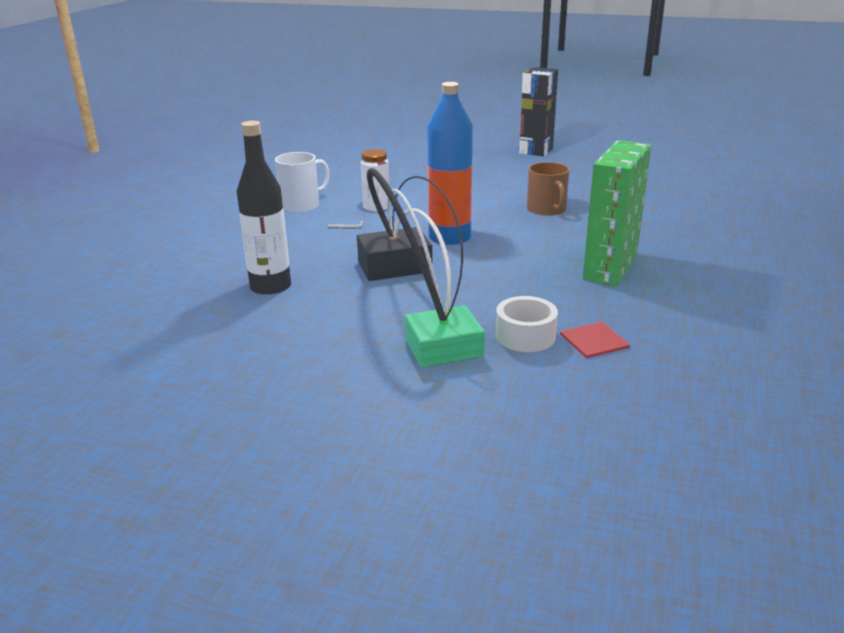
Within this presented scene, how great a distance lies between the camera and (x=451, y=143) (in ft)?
4.909

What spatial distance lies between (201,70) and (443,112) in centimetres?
190.5

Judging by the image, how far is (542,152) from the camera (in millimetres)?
2076

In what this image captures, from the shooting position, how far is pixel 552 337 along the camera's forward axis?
4.095ft

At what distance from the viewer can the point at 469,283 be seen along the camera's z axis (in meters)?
1.448

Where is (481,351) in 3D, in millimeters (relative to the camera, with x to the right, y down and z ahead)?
(92, 54, 1221)

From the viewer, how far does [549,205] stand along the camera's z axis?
1.714 m

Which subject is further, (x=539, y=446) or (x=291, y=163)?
(x=291, y=163)

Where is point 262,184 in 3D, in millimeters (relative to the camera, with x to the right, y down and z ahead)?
(-269, -223, 1331)

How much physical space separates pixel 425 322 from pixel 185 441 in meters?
0.401

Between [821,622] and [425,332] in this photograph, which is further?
[425,332]

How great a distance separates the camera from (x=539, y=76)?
1.989 meters

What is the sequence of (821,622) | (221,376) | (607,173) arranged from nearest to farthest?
(821,622) → (221,376) → (607,173)

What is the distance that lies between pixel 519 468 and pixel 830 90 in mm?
2262

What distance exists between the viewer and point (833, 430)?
3.461 ft

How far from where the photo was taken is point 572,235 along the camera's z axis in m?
1.632

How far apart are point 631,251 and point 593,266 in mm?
103
